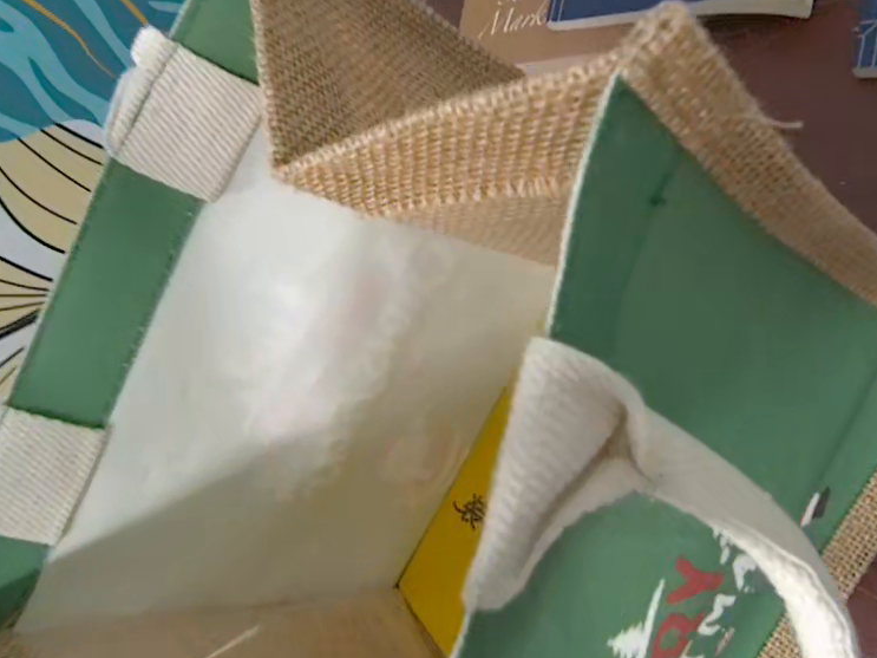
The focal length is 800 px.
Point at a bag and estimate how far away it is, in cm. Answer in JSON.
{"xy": [246, 417], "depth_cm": 28.8}
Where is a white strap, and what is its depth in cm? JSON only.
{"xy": [182, 117], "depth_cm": 23.2}
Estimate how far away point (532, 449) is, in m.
0.116
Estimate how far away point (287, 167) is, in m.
0.177
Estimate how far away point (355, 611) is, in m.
0.373
